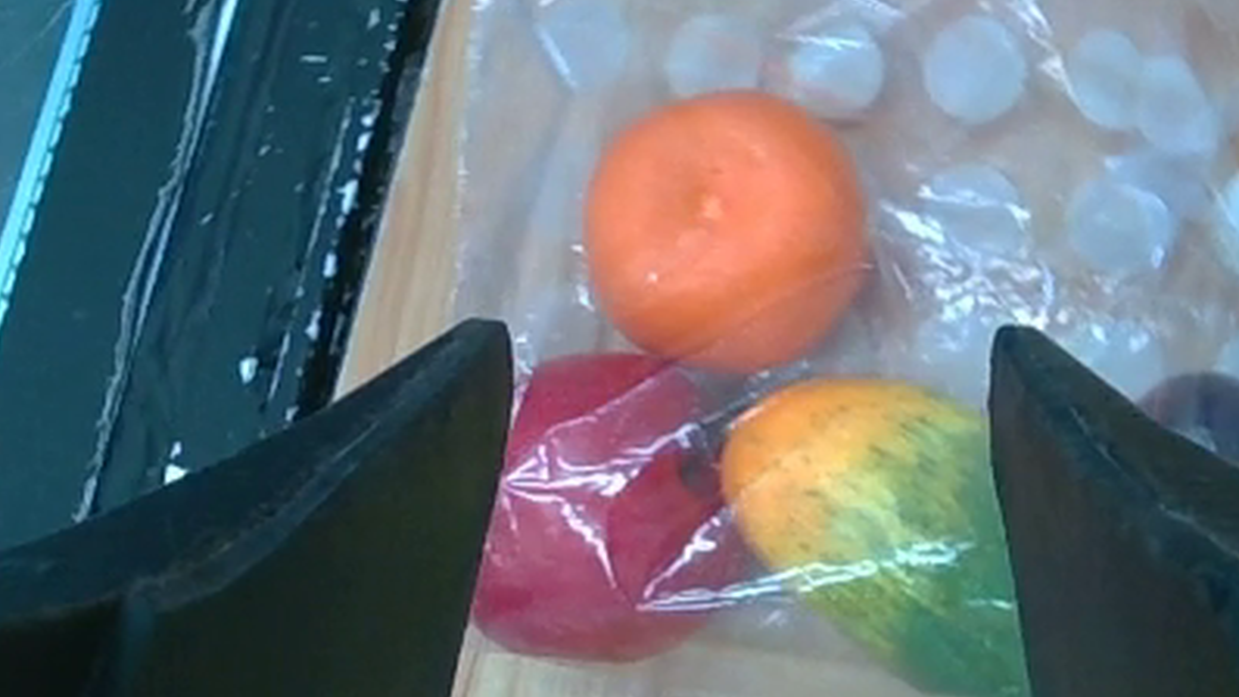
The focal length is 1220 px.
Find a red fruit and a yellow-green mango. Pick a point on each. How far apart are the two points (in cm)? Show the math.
Red fruit: pixel (589, 502), depth ≈ 28.7 cm
Yellow-green mango: pixel (885, 533), depth ≈ 27.9 cm
Gap across the image ≈ 7.0 cm
Depth gap = 28.7 - 27.9 = 0.8 cm
Total distance = √(gap across the image² + depth gap²) = √(7.0² + 0.8²) = 7.0 cm
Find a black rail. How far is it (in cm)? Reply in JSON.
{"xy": [278, 82], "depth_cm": 40.9}
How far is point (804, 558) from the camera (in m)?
0.29
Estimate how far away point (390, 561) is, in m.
0.11
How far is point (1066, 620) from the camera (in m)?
0.11
